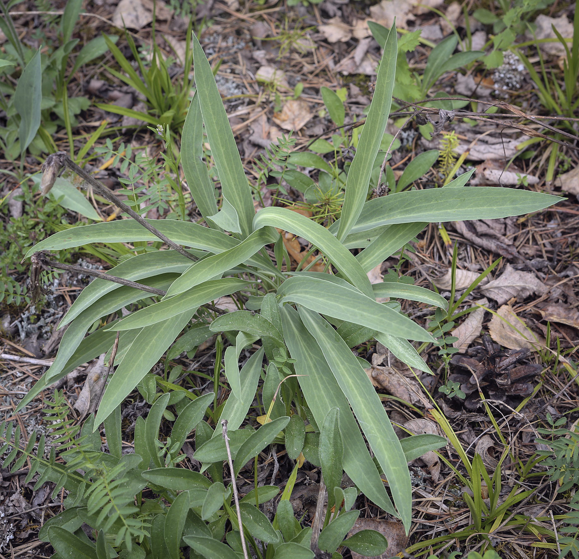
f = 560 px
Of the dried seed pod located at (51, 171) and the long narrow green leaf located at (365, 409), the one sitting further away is the long narrow green leaf.
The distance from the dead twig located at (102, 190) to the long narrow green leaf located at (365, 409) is 7 inches.
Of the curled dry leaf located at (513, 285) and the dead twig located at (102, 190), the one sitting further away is the curled dry leaf.
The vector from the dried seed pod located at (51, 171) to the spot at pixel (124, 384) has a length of 5 inches.
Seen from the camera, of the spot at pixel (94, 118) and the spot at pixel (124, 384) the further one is the spot at pixel (94, 118).
